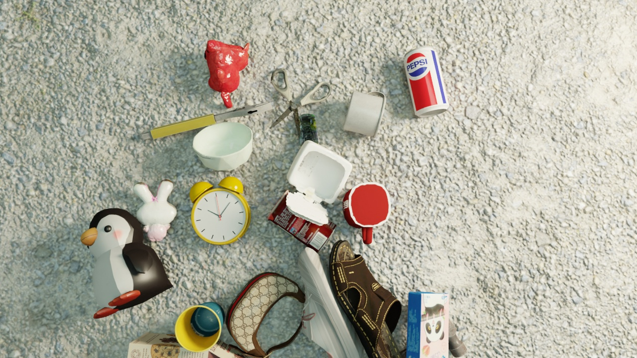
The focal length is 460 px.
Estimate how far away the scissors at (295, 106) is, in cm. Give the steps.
Edges: (271, 126), (329, 84)
True size parallel to the image plane ~ 14.9 cm
Size in the image = sqrt((329 - 271)**2 + (126 - 84)**2) = 72 px
Distance = focal length * true size / size in the image = 460 * 14.9 / 72 = 95.2 cm
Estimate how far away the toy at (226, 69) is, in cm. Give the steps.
Edges: (232, 44), (227, 108)
True size parallel to the image plane ~ 12.9 cm
Size in the image = sqrt((232 - 227)**2 + (108 - 44)**2) = 64 px
Distance = focal length * true size / size in the image = 460 * 12.9 / 64 = 92.7 cm
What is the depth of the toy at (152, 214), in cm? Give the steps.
Edges: (161, 181), (161, 240)
True size parallel to the image plane ~ 11.6 cm
Size in the image = 240 - 181 = 59 px
Distance = focal length * true size / size in the image = 460 * 11.6 / 59 = 90.4 cm
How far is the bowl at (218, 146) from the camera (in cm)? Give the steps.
Edges: (192, 146), (252, 146)
True size parallel to the image plane ~ 11.8 cm
Size in the image = 252 - 192 = 60 px
Distance = focal length * true size / size in the image = 460 * 11.8 / 60 = 90.5 cm
